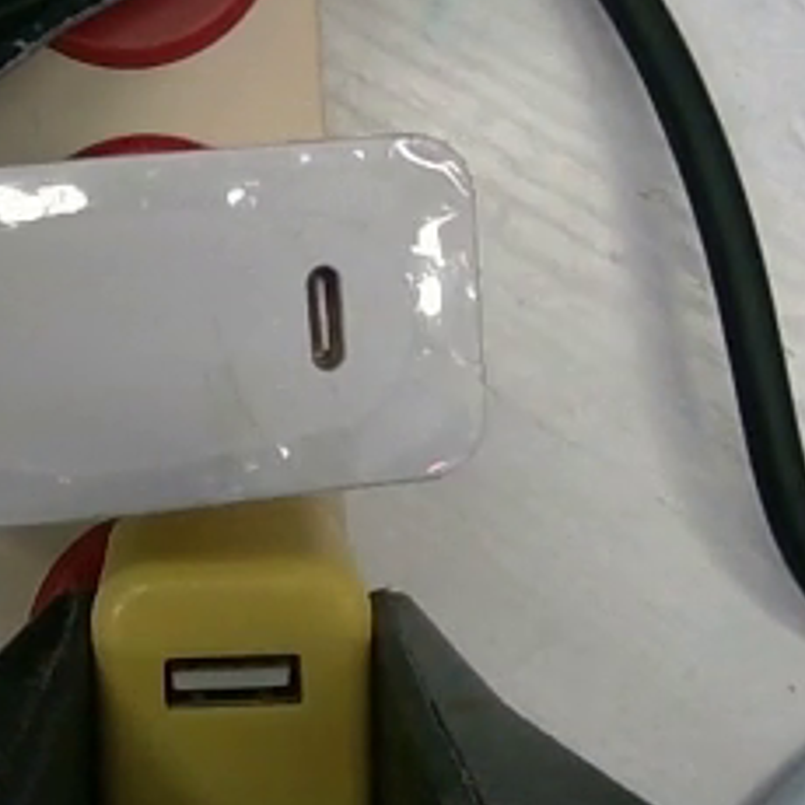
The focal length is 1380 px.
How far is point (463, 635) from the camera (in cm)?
20.2
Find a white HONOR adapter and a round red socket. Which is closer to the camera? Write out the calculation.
White HONOR adapter: pixel (197, 327), depth ≈ 11.2 cm
Round red socket: pixel (166, 22), depth ≈ 15.7 cm
Compare the depths: 11.2 < 15.7
Closer to the camera: white HONOR adapter
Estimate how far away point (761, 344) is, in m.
0.185
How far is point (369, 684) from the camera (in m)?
0.126
